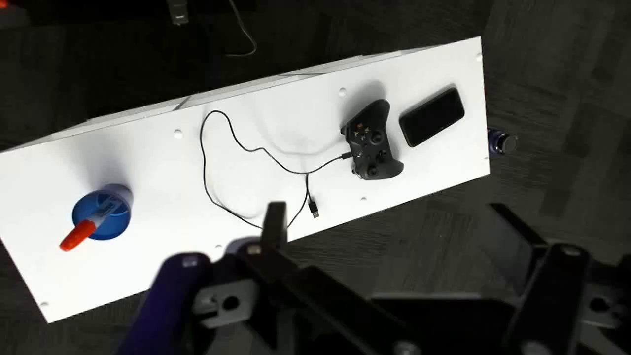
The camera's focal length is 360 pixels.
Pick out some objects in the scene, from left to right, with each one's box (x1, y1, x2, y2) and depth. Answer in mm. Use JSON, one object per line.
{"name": "red marker", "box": [60, 196, 123, 251], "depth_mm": 519}
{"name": "blue cup", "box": [72, 184, 133, 240], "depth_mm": 562}
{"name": "black game controller", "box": [341, 99, 404, 180], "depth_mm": 659}
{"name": "black smartphone", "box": [399, 87, 464, 147], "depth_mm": 732}
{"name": "dark blue bottle", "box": [488, 128, 518, 155], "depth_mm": 1331}

